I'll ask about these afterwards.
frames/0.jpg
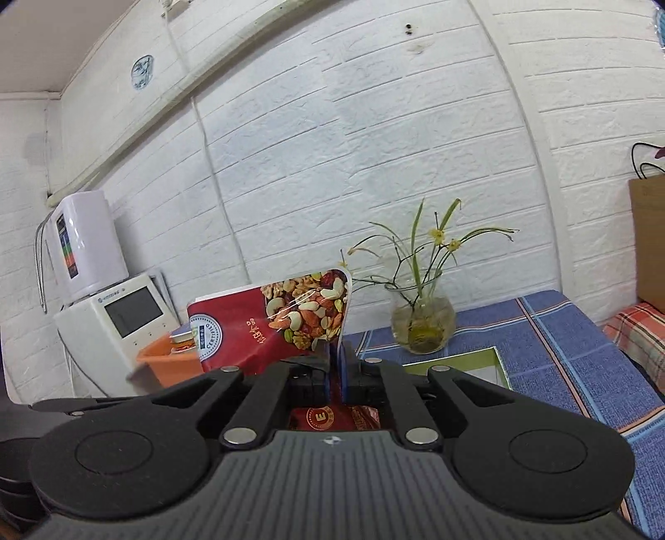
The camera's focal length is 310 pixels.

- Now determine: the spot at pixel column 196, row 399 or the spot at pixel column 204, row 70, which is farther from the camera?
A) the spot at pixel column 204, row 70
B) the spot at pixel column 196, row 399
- A)
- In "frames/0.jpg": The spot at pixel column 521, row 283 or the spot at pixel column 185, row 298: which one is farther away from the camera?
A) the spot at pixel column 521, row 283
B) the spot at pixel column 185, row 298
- B)
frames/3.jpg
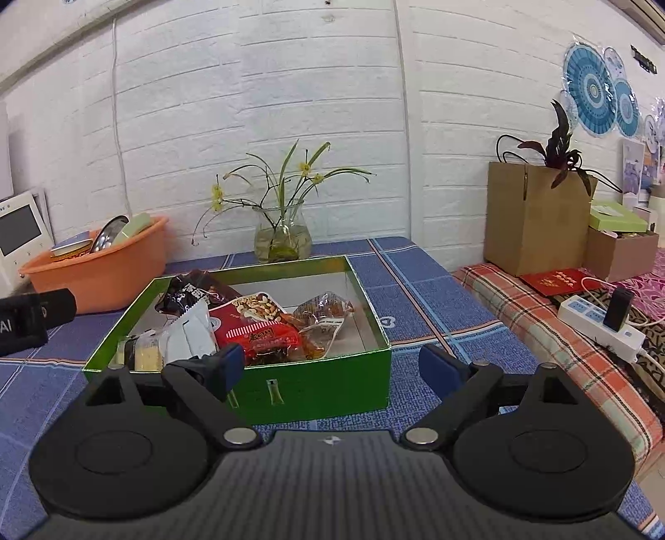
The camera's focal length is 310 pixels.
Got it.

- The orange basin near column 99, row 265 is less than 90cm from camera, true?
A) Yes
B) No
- A)
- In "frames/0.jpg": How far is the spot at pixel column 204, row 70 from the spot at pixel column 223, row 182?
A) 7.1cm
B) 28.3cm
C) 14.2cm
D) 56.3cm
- B)
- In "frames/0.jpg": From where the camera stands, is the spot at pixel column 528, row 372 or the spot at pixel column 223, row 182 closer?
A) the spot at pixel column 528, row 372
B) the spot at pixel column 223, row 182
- A)
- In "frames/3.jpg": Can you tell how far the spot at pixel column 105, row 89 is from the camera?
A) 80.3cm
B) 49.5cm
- B)
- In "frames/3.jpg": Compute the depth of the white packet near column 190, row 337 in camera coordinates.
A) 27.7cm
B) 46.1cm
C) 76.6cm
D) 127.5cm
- A)
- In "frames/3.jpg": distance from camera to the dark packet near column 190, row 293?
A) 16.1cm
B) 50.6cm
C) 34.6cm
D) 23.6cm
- C)
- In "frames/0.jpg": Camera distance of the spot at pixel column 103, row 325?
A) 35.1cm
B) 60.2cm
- B)
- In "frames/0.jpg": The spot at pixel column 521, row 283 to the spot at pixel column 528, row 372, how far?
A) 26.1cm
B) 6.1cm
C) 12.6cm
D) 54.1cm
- A)
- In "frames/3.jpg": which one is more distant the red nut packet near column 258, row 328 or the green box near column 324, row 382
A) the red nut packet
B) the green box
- A)
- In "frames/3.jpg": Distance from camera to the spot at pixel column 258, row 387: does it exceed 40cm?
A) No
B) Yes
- A)
